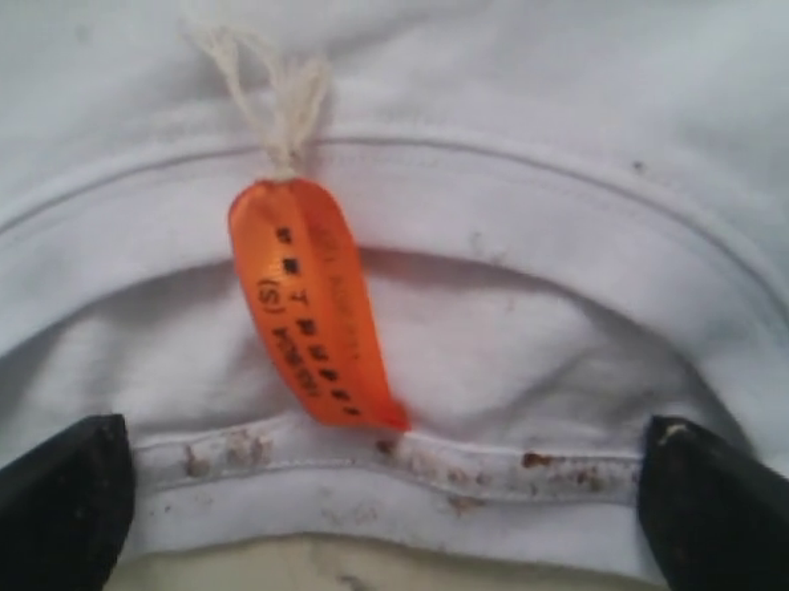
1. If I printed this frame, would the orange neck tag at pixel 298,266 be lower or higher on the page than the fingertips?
In the frame, the orange neck tag at pixel 298,266 appears higher than the fingertips.
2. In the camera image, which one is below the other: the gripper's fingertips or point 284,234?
The gripper's fingertips appear below point 284,234 in the camera image.
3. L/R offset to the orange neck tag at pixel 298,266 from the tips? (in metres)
It comes to 0.015 metres to the left.
